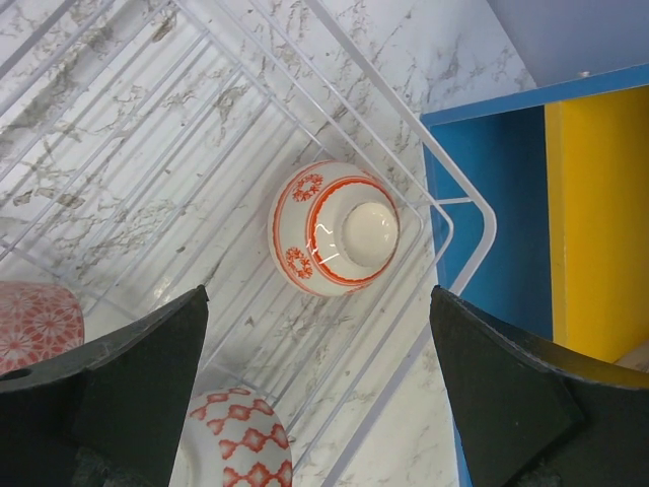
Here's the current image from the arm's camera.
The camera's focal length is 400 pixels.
If the robot shifts sideways to the camera's right, does it go toward or away from the red flowered bowl seen at 42,320?
away from
Say the red flowered bowl seen at 42,320 is blown rightward. Does it drift toward the edge or the middle of the image?
the middle
